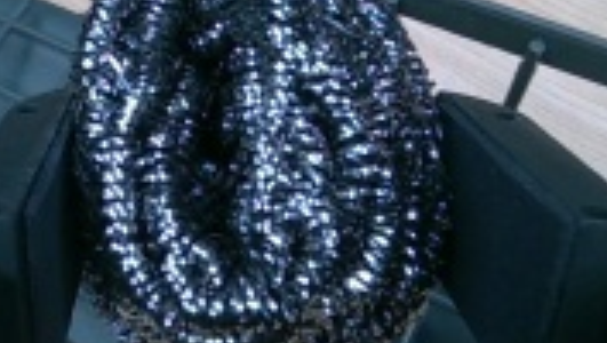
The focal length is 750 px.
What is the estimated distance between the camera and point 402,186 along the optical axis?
0.298 feet

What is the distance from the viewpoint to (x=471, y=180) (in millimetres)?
93

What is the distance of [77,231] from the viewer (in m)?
0.09

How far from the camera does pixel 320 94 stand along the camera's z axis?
9.0 cm

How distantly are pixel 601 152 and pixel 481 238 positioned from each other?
0.538 feet

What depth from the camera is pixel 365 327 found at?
8.7cm

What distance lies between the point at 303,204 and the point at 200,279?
0.01 meters

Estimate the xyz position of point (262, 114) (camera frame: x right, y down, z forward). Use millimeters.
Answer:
(-5, -7, 89)

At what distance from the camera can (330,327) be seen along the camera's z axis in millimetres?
84

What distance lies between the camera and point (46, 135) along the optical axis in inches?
3.38

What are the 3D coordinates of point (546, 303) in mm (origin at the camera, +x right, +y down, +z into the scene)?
(24, 13, 80)

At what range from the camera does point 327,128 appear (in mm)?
90

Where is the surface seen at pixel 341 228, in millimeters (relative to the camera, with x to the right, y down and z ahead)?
(4, 6, 86)

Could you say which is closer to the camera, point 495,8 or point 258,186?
point 258,186

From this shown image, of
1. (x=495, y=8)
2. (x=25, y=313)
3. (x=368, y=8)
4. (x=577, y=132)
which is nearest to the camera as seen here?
(x=25, y=313)

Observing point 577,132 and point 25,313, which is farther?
point 577,132

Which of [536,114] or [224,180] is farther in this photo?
[536,114]

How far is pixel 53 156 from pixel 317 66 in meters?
0.03

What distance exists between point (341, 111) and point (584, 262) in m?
0.03

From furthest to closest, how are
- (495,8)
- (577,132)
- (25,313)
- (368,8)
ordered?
(577,132), (495,8), (368,8), (25,313)

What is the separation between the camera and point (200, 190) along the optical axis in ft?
0.29

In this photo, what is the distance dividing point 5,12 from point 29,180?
0.17m
